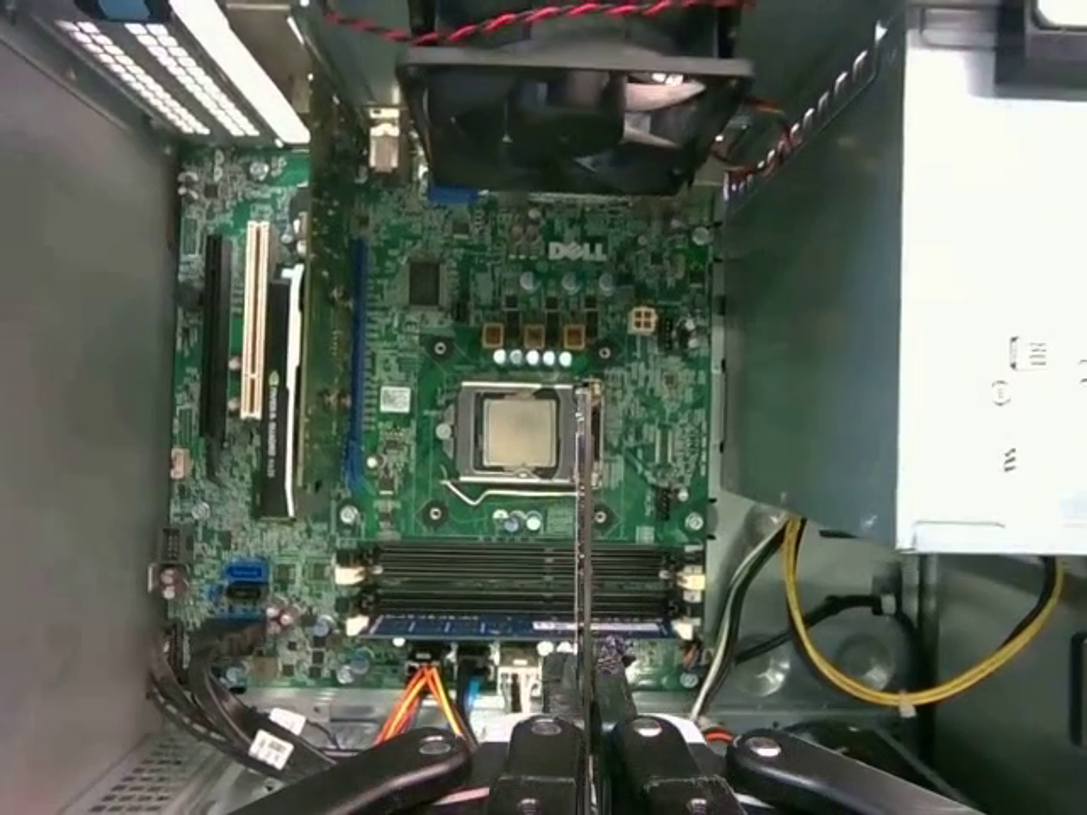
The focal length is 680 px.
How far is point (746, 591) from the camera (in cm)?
32.1
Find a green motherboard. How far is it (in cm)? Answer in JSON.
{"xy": [459, 309], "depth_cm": 30.3}
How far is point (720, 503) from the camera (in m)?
0.320
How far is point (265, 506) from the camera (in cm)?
23.7
